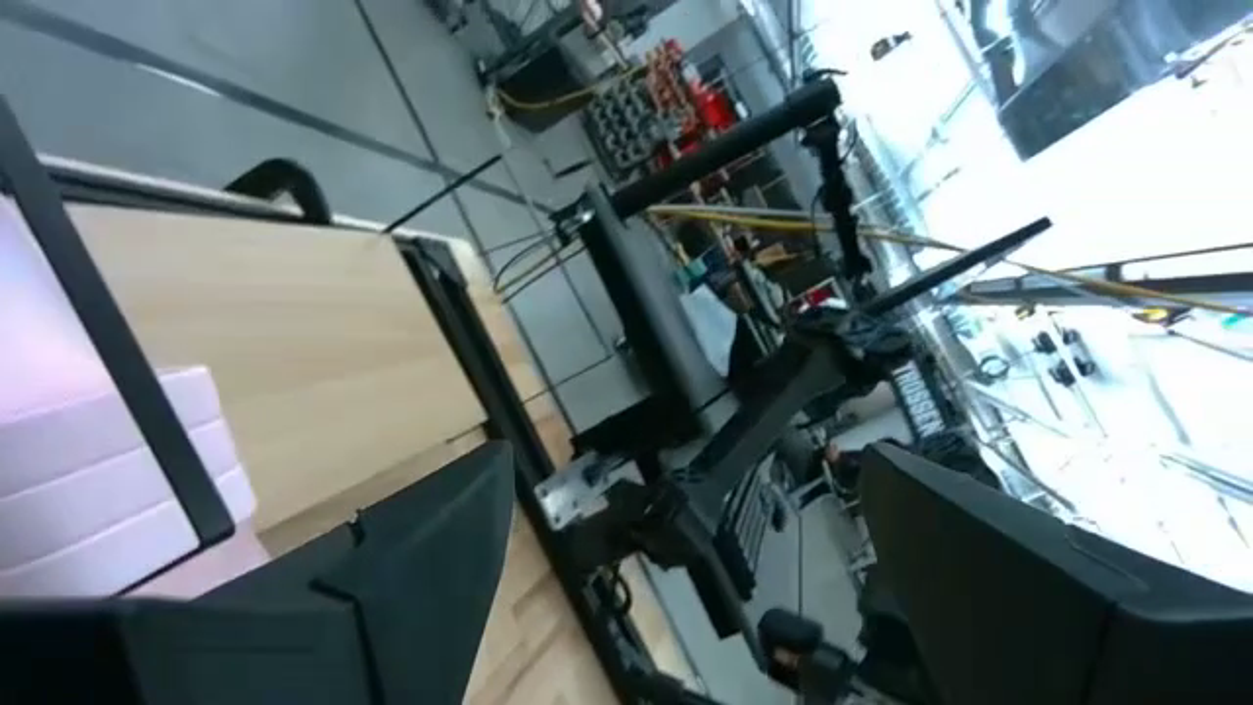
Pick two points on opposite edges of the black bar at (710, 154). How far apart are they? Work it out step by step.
Real span: about 38.4 cm
Edge pixels: (614, 205), (836, 90)
Apparent span = sqrt((836 - 614)^2 + (205 - 90)^2) = 250 px
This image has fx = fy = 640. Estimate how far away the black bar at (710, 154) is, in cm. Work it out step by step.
Depth = focal length * real span / apparent span = 640 * 38.4 / 250 = 98.3 cm
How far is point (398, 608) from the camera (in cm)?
6.5
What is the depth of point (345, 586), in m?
0.06
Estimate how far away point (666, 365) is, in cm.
96.0
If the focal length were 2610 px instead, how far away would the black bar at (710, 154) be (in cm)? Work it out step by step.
Depth = focal length * real span / apparent span = 2610 * 38.4 / 250 = 400.9 cm
